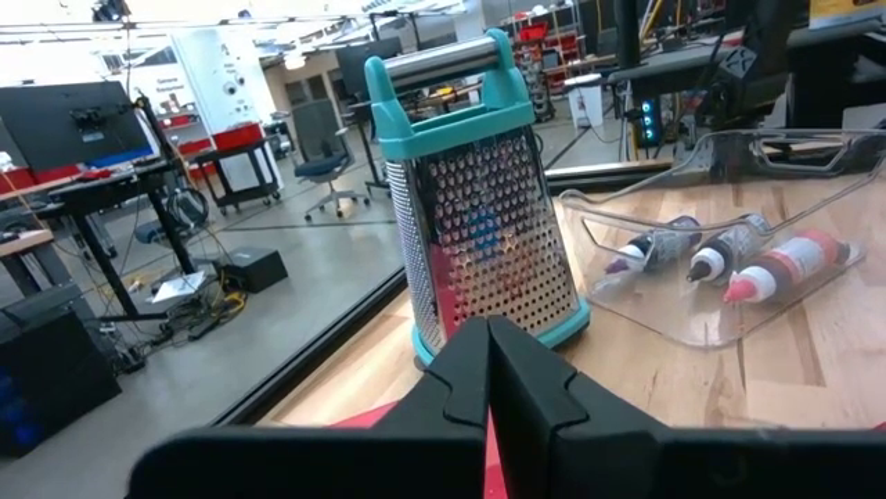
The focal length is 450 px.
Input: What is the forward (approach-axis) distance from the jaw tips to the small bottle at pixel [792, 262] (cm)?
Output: approx. 26.9 centimeters
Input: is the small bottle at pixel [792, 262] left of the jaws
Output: no
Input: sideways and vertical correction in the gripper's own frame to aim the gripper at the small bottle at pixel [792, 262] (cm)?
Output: 29.3 centimeters right / 8.5 centimeters down
